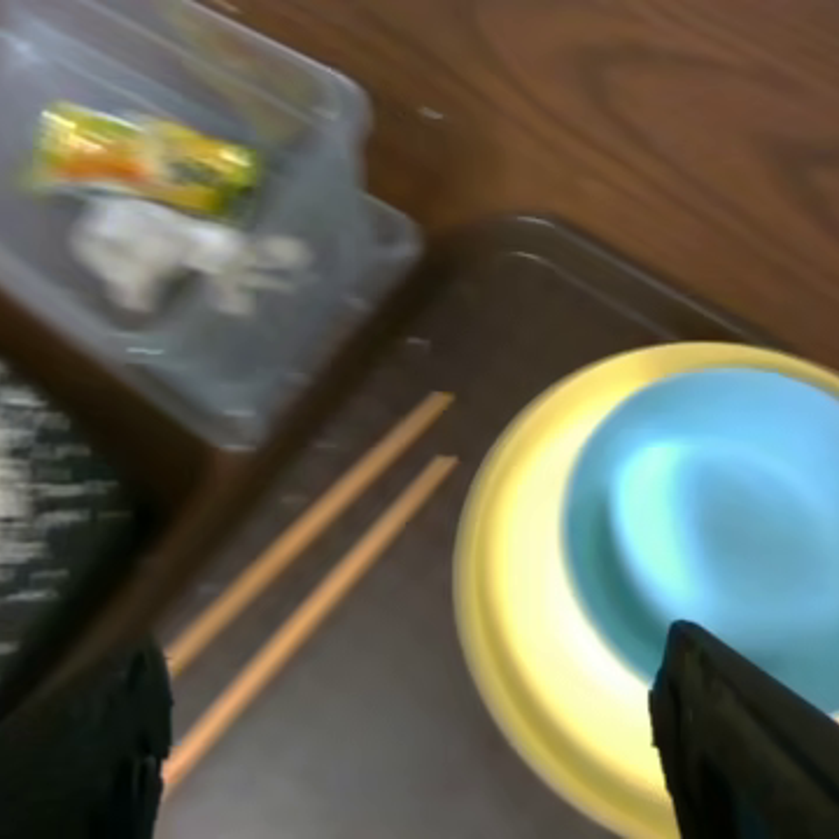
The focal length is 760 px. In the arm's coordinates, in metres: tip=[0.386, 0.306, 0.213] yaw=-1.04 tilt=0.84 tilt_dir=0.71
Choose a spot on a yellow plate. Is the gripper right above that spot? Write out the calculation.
Yellow plate: at (562, 691)
Going straight down, the gripper lands at: (504, 718)
Error right in the image ~ 0.022 m
Error up in the image ~ 0.010 m
Image right, in the arm's axes = (cos(yaw), sin(yaw)) = (cos(-1.04), sin(-1.04)) = (0.506, -0.862)
Image up, in the arm's axes = (-sin(yaw), cos(yaw)) = (0.862, 0.506)
Move = error right * image right + error up * image up = 0.022 * (0.506, -0.862) + 0.010 * (0.862, 0.506) = (0.020, -0.014) m
Goal = tip + move = (0.386, 0.306) + (0.020, -0.014) = (0.406, 0.292) m
Length of the move = sqrt(0.020**2 + (-0.014)**2) = 0.024 m
Lined up (within 0.02 m)? 0.024 >= 0.02, so no
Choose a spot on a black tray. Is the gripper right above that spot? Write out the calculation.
Black tray: at (367, 753)
Going straight down, the gripper lands at: (504, 718)
Error right in the image ~ -0.054 m
Error up in the image ~ -0.013 m
Image right, in the arm's axes = (cos(yaw), sin(yaw)) = (cos(-1.04), sin(-1.04)) = (0.506, -0.862)
Image up, in the arm's axes = (-sin(yaw), cos(yaw)) = (0.862, 0.506)
Move = error right * image right + error up * image up = -0.054 * (0.506, -0.862) + (-0.013) * (0.862, 0.506) = (-0.039, 0.040) m
Goal = tip + move = (0.386, 0.306) + (-0.039, 0.040) = (0.347, 0.346) m
Length of the move = sqrt((-0.039)**2 + 0.040**2) = 0.056 m
Lined up (within 0.02 m)? 0.056 >= 0.02, so no
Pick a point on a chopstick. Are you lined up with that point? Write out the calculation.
Chopstick: at (299, 628)
Going straight down, the gripper lands at: (504, 718)
Error right in the image ~ -0.081 m
Error up in the image ~ 0.035 m
Image right, in the arm's axes = (cos(yaw), sin(yaw)) = (cos(-1.04), sin(-1.04)) = (0.506, -0.862)
Image up, in the arm's axes = (-sin(yaw), cos(yaw)) = (0.862, 0.506)
Move = error right * image right + error up * image up = -0.081 * (0.506, -0.862) + 0.035 * (0.862, 0.506) = (-0.011, 0.088) m
Goal = tip + move = (0.386, 0.306) + (-0.011, 0.088) = (0.375, 0.394) m
Length of the move = sqrt((-0.011)**2 + 0.088**2) = 0.089 m
Lined up (within 0.02 m)? 0.089 >= 0.02, so no
